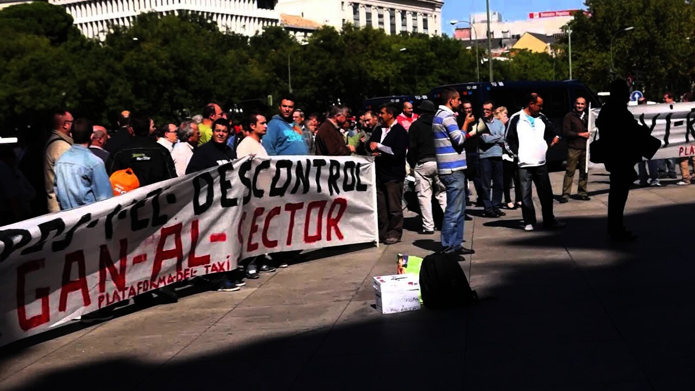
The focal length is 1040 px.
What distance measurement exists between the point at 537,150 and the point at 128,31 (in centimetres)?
5907

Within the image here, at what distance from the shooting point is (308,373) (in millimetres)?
6930

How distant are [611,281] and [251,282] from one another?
3796 mm

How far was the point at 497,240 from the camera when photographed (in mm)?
13117

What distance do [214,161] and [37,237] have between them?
118 inches

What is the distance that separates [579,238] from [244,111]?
65.3 metres

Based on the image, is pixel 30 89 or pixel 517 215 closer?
pixel 517 215

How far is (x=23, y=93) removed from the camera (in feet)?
212

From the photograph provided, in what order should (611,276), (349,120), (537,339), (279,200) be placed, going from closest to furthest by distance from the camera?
(537,339), (611,276), (279,200), (349,120)

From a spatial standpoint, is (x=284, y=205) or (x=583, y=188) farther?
(x=583, y=188)

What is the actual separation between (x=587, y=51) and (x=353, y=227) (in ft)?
229

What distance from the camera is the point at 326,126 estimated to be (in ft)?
44.4

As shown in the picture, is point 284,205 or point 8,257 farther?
point 284,205

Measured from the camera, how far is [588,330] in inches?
295

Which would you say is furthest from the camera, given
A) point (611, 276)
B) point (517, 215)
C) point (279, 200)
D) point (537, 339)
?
point (517, 215)

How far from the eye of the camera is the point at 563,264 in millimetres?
10625

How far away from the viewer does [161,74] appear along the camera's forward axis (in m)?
63.9

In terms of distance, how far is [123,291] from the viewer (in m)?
9.28

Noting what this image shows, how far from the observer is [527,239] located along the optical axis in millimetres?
12984

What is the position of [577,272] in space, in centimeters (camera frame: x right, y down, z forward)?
(223, 75, 1006)

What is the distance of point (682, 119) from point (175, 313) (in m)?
12.6

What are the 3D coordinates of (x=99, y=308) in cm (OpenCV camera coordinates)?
(-216, 98, 899)

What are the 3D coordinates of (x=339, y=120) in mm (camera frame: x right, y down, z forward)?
(-104, -989, 13625)
